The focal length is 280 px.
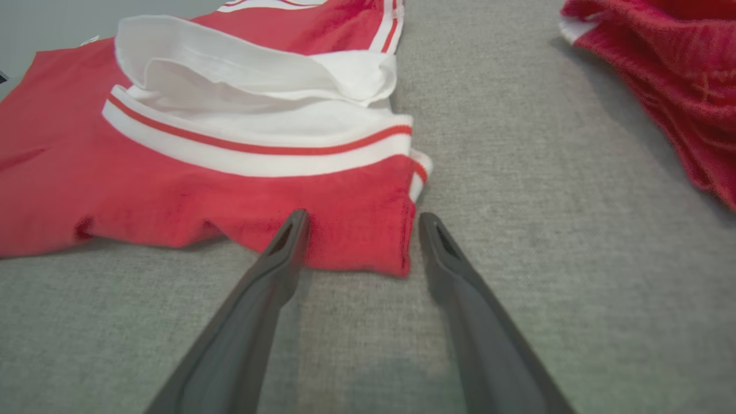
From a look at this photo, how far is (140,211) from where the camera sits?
110 millimetres

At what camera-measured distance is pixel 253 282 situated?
0.07 m

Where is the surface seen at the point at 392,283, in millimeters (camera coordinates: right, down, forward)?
(8, 26, 90)

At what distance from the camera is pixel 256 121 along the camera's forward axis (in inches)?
4.76

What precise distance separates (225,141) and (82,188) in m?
0.07

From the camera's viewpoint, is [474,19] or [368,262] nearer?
[368,262]

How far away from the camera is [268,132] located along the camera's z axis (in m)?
0.12

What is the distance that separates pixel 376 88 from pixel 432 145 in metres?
0.03

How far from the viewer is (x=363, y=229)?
0.307 feet

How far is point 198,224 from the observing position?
0.348 feet

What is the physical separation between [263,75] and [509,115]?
0.11 meters

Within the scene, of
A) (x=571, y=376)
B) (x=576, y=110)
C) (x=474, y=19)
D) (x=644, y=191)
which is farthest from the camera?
(x=474, y=19)

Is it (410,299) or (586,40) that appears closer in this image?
(410,299)

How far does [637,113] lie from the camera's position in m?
0.11

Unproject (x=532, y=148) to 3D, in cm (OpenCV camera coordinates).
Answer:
(6.4, -2.1, 10.8)

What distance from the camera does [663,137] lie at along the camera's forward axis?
10.1 cm

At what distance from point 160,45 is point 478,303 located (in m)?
0.16

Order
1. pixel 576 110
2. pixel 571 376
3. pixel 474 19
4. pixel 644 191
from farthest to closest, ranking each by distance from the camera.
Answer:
pixel 474 19
pixel 576 110
pixel 644 191
pixel 571 376

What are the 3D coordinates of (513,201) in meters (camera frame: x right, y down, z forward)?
(0.051, -0.001, 0.098)

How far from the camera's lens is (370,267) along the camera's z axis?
9.1cm

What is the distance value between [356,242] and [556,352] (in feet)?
0.21

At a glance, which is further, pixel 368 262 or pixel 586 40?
pixel 586 40

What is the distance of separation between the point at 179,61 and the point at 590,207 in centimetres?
17.1
